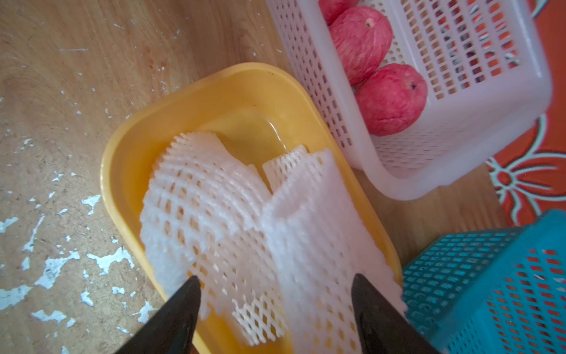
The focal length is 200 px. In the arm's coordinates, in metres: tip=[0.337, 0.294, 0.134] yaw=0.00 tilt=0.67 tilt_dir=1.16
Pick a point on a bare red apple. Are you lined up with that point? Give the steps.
Bare red apple: at (392, 95)
Going straight down, the gripper lands at: (243, 241)
Gap right in the image ≈ 0.137 m
Gap up in the image ≈ 0.139 m
Image right, in the arm's axes = (cos(yaw), sin(yaw)) = (cos(0.00), sin(0.00)) = (1.000, 0.000)
Image up, in the arm's axes = (-sin(yaw), cos(yaw)) = (0.000, 1.000)
Move = gap right × image right + gap up × image up = 0.137 × (1.000, 0.000) + 0.139 × (0.000, 1.000) = (0.137, 0.139) m
Target = tip + move = (0.337, 0.294) + (0.137, 0.139) = (0.474, 0.433) m
Distance to move = √(0.137² + 0.139²) = 0.195 m
Lined up (within 0.02 m)? 0.195 ≥ 0.02, so no
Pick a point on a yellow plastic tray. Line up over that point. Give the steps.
Yellow plastic tray: at (248, 103)
Going straight down, the gripper lands at: (243, 241)
Gap right in the image ≈ -0.001 m
Gap up in the image ≈ 0.133 m
Image right, in the arm's axes = (cos(yaw), sin(yaw)) = (cos(0.00), sin(0.00)) = (1.000, 0.000)
Image up, in the arm's axes = (-sin(yaw), cos(yaw)) = (0.000, 1.000)
Move = gap right × image right + gap up × image up = -0.001 × (1.000, 0.000) + 0.133 × (0.000, 1.000) = (-0.001, 0.133) m
Target = tip + move = (0.337, 0.294) + (-0.001, 0.133) = (0.336, 0.427) m
Distance to move = √((-0.001)² + 0.133²) = 0.133 m
Already lined up (within 0.02 m)? 0.133 ≥ 0.02, so no
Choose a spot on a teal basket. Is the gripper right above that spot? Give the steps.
Teal basket: at (484, 291)
Going straight down, the gripper lands at: (243, 241)
Gap right in the image ≈ 0.187 m
Gap up in the image ≈ -0.030 m
Image right, in the arm's axes = (cos(yaw), sin(yaw)) = (cos(0.00), sin(0.00)) = (1.000, 0.000)
Image up, in the arm's axes = (-sin(yaw), cos(yaw)) = (0.000, 1.000)
Move = gap right × image right + gap up × image up = 0.187 × (1.000, 0.000) + (-0.030) × (0.000, 1.000) = (0.187, -0.030) m
Target = tip + move = (0.337, 0.294) + (0.187, -0.030) = (0.524, 0.264) m
Distance to move = √(0.187² + (-0.030)²) = 0.189 m
Lined up (within 0.02 m)? 0.189 ≥ 0.02, so no
